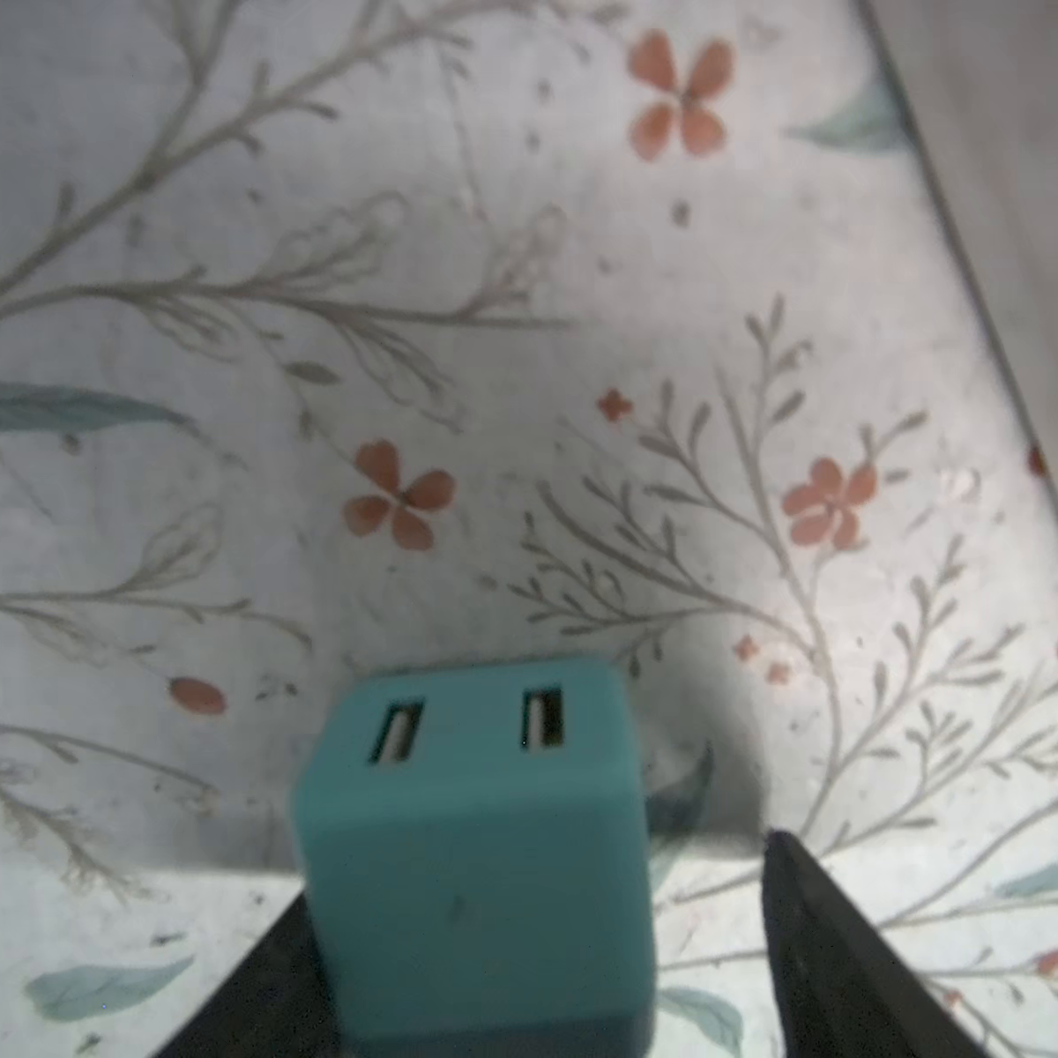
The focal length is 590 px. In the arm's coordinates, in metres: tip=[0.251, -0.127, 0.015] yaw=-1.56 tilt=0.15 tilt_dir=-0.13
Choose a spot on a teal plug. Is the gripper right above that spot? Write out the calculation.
Teal plug: at (469, 821)
Where the gripper would land: (562, 873)
Error right in the picture ≈ -0.010 m
Error up in the picture ≈ 0.028 m
Picture right, in the arm's axes = (cos(yaw), sin(yaw)) = (cos(-1.56), sin(-1.56)) = (0.011, -1.000)
Picture up, in the arm's axes = (-sin(yaw), cos(yaw)) = (1.000, 0.011)
Move = error right × picture right + error up × picture up = -0.010 × (0.011, -1.000) + 0.028 × (1.000, 0.011) = (0.028, 0.010) m
Goal = tip + move = (0.251, -0.127) + (0.028, 0.010) = (0.279, -0.117) m
Length of the move = √(0.028² + 0.010²) = 0.030 m
Lined up (within 0.02 m)? 0.030 ≥ 0.02, so no
